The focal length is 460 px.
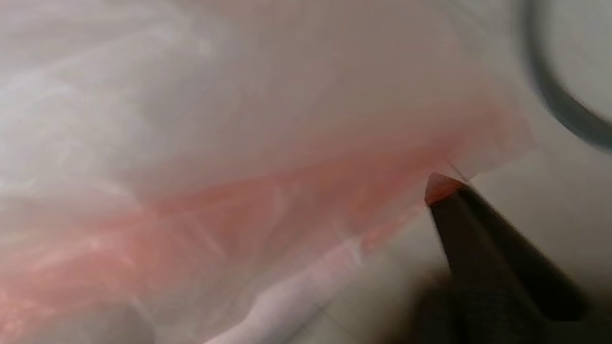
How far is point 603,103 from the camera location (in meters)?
0.358

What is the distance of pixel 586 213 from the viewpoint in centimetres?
42.1

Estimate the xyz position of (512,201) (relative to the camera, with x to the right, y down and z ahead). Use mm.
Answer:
(187, 28, 430)

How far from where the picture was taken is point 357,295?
56.7cm

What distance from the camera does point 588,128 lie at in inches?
14.61

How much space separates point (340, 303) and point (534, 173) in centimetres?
28.7

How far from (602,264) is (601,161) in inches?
5.09

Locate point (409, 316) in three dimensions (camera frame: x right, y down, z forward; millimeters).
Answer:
(125, 176, 550)

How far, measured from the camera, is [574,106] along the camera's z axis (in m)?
0.363

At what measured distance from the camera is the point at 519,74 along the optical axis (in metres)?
0.356

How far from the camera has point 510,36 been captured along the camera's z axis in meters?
0.341

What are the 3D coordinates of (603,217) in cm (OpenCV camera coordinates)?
(26.1, 4.1, 41.9)

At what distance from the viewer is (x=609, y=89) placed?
0.350 metres

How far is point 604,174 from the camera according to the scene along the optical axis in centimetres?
39.2
